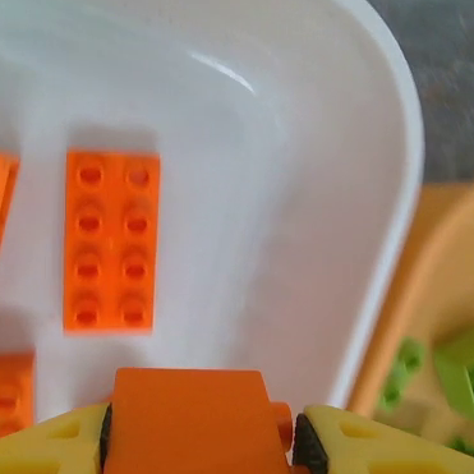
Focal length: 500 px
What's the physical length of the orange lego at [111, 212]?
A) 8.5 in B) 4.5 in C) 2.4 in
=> C
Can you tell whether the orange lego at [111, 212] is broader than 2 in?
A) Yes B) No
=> B
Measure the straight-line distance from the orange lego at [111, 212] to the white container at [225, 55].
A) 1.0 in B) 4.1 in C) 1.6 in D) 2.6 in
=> D
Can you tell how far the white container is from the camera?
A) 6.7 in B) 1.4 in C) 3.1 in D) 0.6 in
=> A
